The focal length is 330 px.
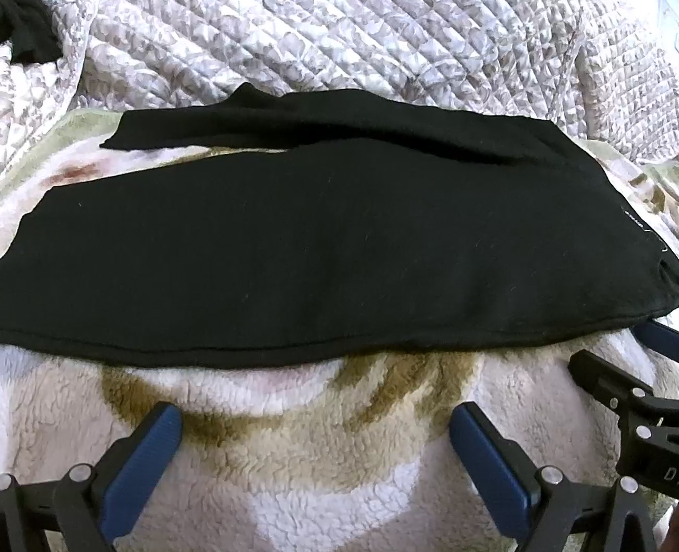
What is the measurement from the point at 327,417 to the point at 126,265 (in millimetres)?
118

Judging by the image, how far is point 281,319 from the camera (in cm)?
12.3

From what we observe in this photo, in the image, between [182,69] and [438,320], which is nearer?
[438,320]

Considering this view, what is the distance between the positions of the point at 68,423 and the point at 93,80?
43.8 centimetres

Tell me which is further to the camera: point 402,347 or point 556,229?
point 556,229

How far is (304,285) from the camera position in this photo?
0.14 meters

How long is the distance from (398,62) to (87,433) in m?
0.48

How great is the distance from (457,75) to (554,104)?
0.739 ft

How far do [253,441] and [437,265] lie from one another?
111 mm

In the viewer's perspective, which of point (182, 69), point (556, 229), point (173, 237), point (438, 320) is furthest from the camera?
point (182, 69)

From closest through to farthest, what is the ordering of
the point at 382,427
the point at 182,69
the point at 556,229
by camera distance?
the point at 382,427, the point at 556,229, the point at 182,69

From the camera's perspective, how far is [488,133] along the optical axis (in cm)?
32.2

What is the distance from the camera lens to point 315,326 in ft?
0.39

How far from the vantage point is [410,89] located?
1.287ft

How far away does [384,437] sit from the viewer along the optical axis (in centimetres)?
9.6

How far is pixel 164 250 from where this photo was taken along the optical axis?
5.66 inches

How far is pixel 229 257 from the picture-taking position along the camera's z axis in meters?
0.14

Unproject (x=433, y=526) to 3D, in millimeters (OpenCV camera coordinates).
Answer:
(31, 76, 75)

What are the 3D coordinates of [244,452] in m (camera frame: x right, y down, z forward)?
(-0.030, 0.056, 0.089)

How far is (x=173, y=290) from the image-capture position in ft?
0.42

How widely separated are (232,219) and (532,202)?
0.22 meters

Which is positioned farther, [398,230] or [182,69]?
[182,69]

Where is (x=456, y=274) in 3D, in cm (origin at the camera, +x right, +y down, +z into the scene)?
(5.6, -0.2, 14.9)
